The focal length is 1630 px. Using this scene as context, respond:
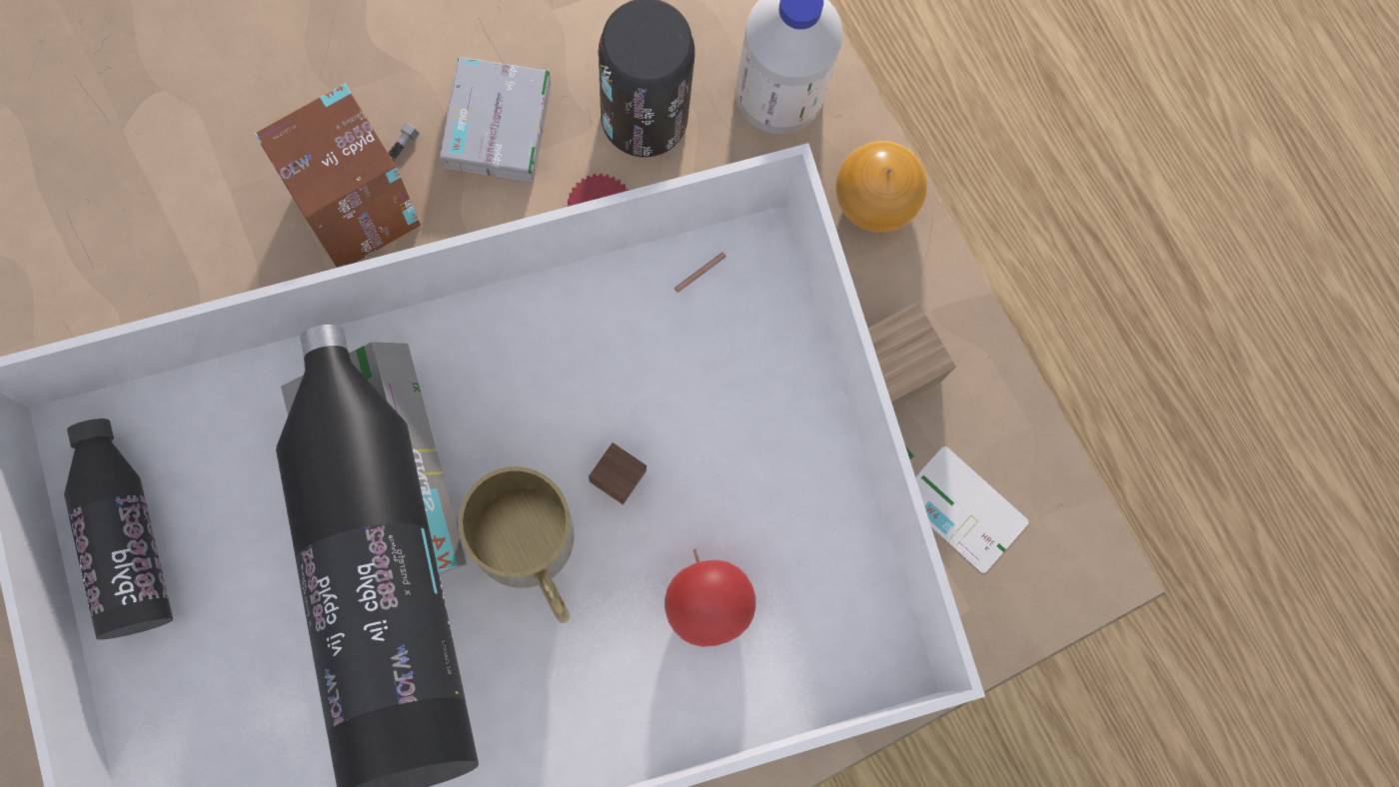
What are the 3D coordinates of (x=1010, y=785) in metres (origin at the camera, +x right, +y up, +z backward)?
(0.351, -0.443, -1.839)

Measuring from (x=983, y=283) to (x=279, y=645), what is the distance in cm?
59.4

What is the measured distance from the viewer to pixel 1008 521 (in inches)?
48.19

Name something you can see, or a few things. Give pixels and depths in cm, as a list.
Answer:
- jar (646,77): 111.9 cm
- bottle (370,580): 101.7 cm

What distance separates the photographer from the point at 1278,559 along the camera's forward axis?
6.245ft

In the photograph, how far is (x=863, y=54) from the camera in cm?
200.2

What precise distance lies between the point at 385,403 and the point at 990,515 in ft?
1.502

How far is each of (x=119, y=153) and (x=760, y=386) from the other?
20.57 inches

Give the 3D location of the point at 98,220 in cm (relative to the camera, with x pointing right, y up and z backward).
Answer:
(-45.6, 13.2, -123.8)

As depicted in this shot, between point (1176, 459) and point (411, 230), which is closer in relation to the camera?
point (411, 230)

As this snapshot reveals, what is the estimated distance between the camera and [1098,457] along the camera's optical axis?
191.7cm

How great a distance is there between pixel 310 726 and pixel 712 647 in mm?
295

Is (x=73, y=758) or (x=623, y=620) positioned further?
(x=623, y=620)

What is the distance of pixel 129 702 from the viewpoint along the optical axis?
1.167m

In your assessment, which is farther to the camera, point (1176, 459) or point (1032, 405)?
point (1176, 459)

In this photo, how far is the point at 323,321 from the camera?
1206mm

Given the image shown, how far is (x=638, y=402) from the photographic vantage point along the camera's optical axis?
1226 mm

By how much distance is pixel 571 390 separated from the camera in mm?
1226
